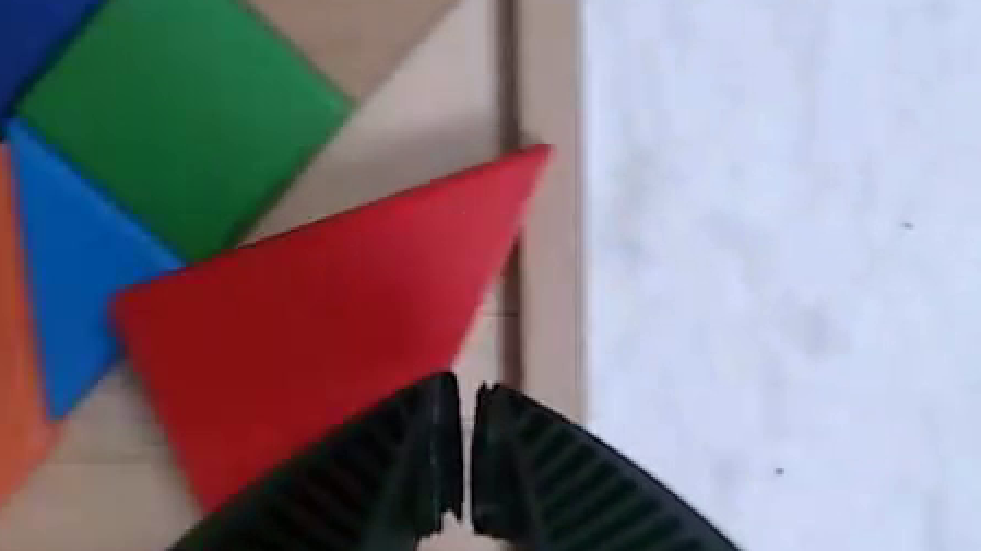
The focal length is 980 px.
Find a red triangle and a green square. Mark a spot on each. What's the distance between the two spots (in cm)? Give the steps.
Red triangle: pixel (261, 346), depth ≈ 15.4 cm
Green square: pixel (182, 106), depth ≈ 14.8 cm
Offset across the image ≈ 3.8 cm
Depth offset = 15.4 − 14.8 = 0.6 cm
Distance = √(offset across the image² + depth offset²) = √(3.8² + 0.6²) = 3.8 cm
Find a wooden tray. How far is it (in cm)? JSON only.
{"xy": [488, 84], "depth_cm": 15.1}
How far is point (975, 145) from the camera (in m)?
0.16
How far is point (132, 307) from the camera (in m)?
0.15
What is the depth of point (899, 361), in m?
0.16
